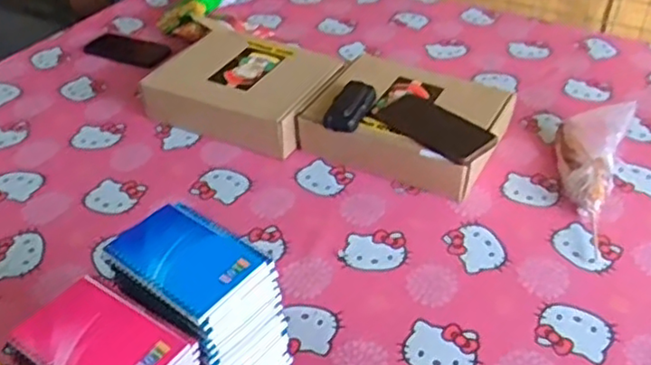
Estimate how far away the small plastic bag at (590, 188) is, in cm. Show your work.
Edge pixels: (635, 102), (596, 255)
Physical span ≈ 22.0 cm
Span in the image = sqrt((635 - 596)^2 + (255 - 102)^2) = 158 px
Focal length ≈ 650 px
Depth = focal length * physical span / span in the image = 650 * 22.0 / 158 = 90.5 cm
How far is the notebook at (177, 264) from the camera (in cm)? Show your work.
Edge pixels: (104, 249), (271, 261)
Physical span ≈ 15.0 cm
Span in the image = sqrt((271 - 104)^2 + (261 - 249)^2) = 167 px
Depth = focal length * physical span / span in the image = 650 * 15.0 / 167 = 58.4 cm
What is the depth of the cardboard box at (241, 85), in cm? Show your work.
Edge pixels: (139, 81), (296, 130)
Physical span ≈ 27.4 cm
Span in the image = sqrt((296 - 139)^2 + (130 - 81)^2) = 164 px
Depth = focal length * physical span / span in the image = 650 * 27.4 / 164 = 108.6 cm
